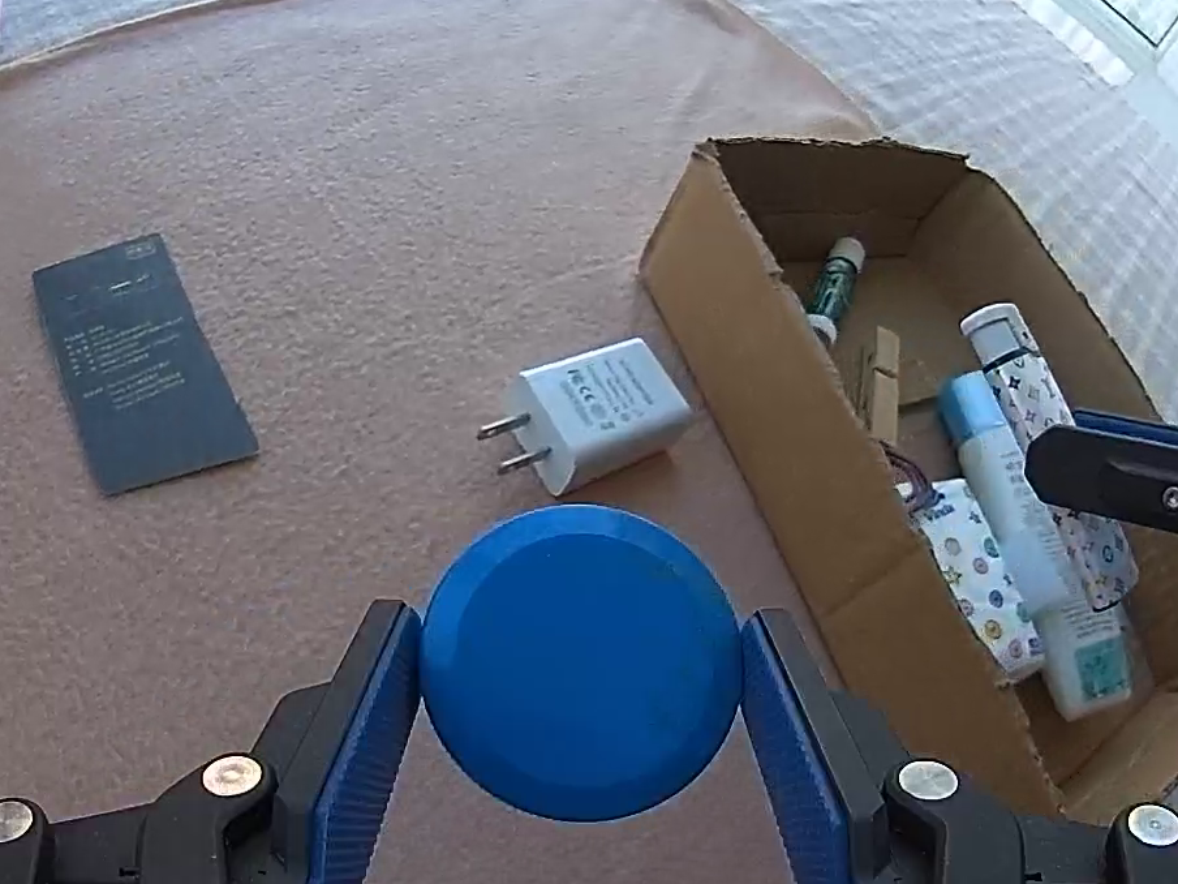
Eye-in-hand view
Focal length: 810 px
Q: Please work out how wide the blue round lid is. Give it in metres. Just the number.
A: 0.045
Q: Can you measure the blue round lid at (579, 664) to the cardboard box at (869, 193)? Give it in metres. Just the number.
A: 0.282
